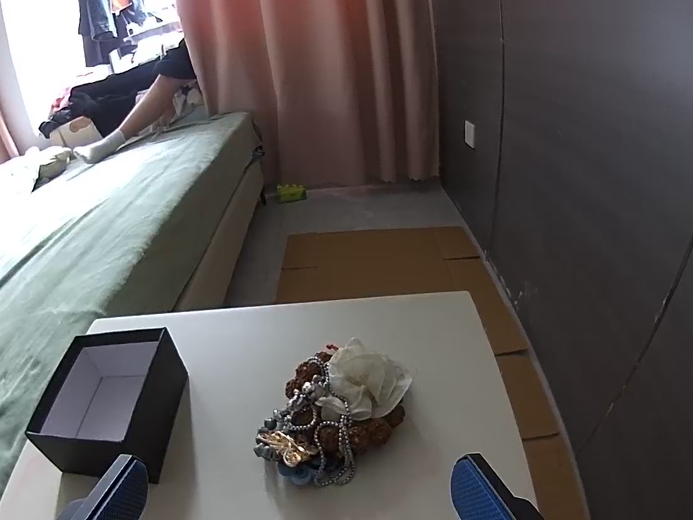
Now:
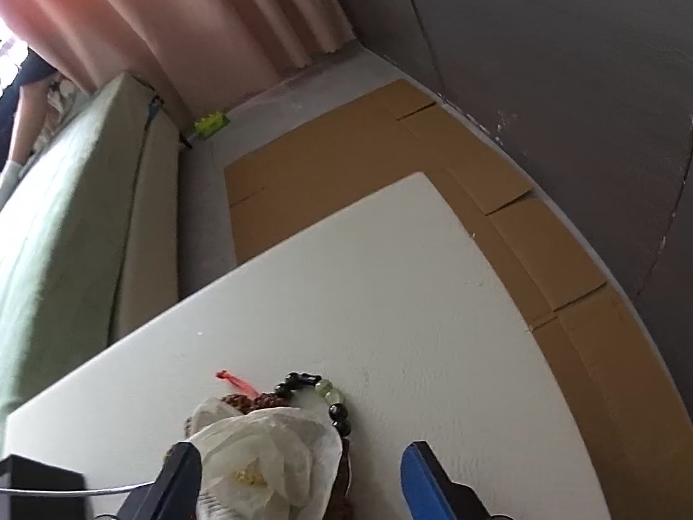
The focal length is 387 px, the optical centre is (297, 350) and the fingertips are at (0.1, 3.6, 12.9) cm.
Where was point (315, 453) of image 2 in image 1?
[398, 381]
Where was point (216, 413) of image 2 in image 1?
[347, 351]
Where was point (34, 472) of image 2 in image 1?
[167, 354]
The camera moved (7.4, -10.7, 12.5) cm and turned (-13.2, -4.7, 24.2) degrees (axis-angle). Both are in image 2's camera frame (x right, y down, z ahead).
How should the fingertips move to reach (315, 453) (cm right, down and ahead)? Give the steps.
Same point in image 1: (398, 381)
Lens distortion: small
Corrected for the turn = (398, 381) rotated by (13.2, 4.7, -24.2) degrees = (419, 240)
Shift in y = 240 − 453 = -213 px
Pixels from centre = 240 − 350 = -110 px
Depth = (focal length × move down − pixels from centre × move ahead) / shift = (387 × (-10.7) − (-110) × 12.5) / (-213) = (-4140.9 − (-1375)) / (-213) = -2765.9 / (-213) = 13.0 cm
Right of the camera = (x − centre x) × depth / focal length = (315 − 297) × 13.0 / 387 = 0.6 cm
Down from the camera = (y − centre y) × depth / focal length = (453 − 350) × 13.0 / 387 = 3.5 cm
Offset = (right, down, depth) − fingertips = (0.6, 3.5, 13.0) − (0.1, 3.6, 12.9) = (0.5, -0.1, 0.1) cm
Would the fingertips close on that exact spot? yes
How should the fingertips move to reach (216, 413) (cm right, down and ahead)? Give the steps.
Same point in image 1: (347, 351)
Lens distortion: small
Corrected for the turn = (347, 351) rotated by (13.2, 4.7, -24.2) degrees = (358, 234)
Shift in y = 234 − 413 = -179 px
Pixels from centre = 234 − 350 = -116 px
Depth = (focal length × move down − pixels from centre × move ahead) / shift = (387 × (-10.7) − (-116) × 12.5) / (-179) = (-4140.9 − (-1450)) / (-179) = -2690.9 / (-179) = 15.0 cm
Right of the camera = (x − centre x) × depth / focal length = (216 − 297) × 15.0 / 387 = -3.1 cm
Down from the camera = (y − centre y) × depth / focal length = (413 − 350) × 15.0 / 387 = 2.4 cm
Offset = (right, down, depth) − fingertips = (-3.1, 2.4, 15.0) − (0.1, 3.6, 12.9) = (-3.2, -1.2, 2.1) cm
Would the fingertips close on that exact spot? no
